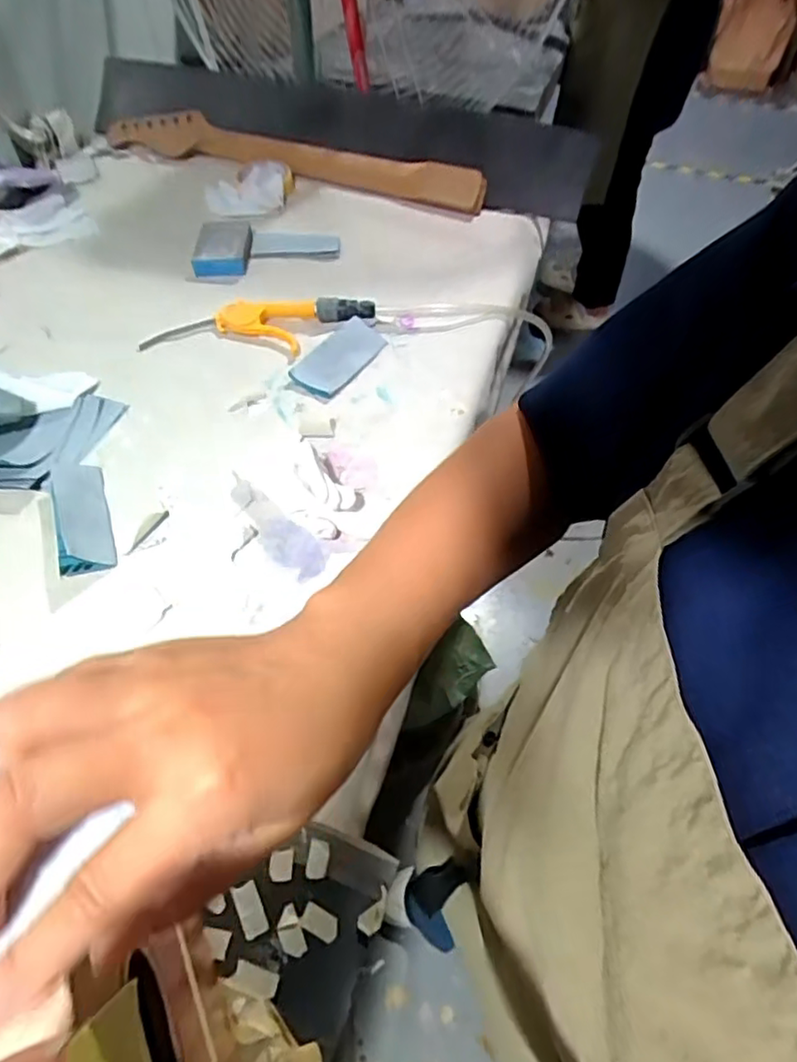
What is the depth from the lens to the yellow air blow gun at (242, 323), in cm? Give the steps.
Edges: (170, 329), (374, 319)
True size parallel to the image plane: about 25.2 cm
Size in pixels = sqrt((374 - 170)^2 + (329 - 319)^2) = 204 px
Focal length: about 620 px
Depth = focal length * true size / size in pixels = 620 * 25.2 / 204 = 76.6 cm
